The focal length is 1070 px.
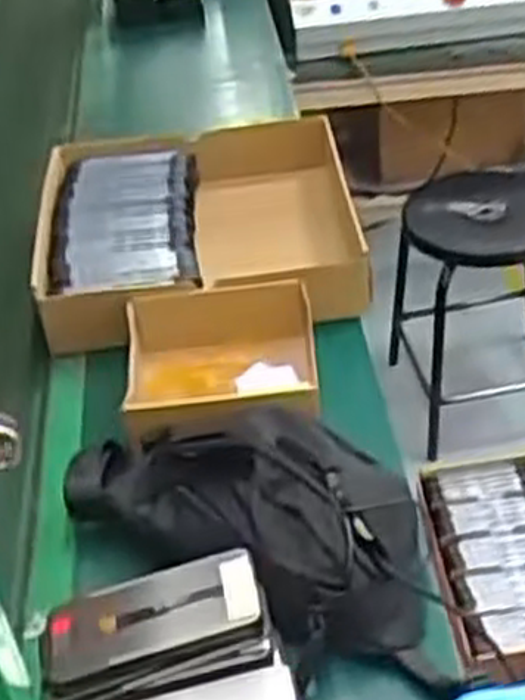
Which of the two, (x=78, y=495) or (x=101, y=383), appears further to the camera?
(x=101, y=383)

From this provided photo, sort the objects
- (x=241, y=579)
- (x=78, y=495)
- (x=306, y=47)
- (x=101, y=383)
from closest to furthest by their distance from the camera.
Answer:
1. (x=241, y=579)
2. (x=78, y=495)
3. (x=101, y=383)
4. (x=306, y=47)

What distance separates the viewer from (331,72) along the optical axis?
2.232 metres

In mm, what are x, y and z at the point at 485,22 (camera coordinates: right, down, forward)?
(477, -699, 2277)

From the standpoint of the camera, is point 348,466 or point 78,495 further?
point 78,495

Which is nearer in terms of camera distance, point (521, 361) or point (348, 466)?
point (348, 466)

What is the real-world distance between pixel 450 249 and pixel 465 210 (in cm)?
8.1

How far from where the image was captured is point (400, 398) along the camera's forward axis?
2192mm

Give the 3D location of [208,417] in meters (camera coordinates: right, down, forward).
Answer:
(-0.050, 0.065, 1.025)

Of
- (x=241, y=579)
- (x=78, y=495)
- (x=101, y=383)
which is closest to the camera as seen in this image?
(x=241, y=579)

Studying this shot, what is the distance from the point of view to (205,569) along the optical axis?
2.721 ft

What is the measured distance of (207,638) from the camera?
2.559ft

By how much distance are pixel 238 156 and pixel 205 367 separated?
42.4 cm

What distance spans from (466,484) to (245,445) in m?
0.778

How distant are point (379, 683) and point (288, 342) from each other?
47.9cm

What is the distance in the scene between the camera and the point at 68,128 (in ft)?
6.160

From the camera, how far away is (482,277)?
2.394m

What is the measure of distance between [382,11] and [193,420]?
4.876 ft

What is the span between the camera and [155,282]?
1.202 m

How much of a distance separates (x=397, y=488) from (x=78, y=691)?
0.294 metres

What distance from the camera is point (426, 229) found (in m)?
2.032

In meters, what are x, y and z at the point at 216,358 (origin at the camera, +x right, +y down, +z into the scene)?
(-0.051, 0.010, 1.209)

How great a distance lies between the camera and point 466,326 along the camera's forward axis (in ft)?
7.851
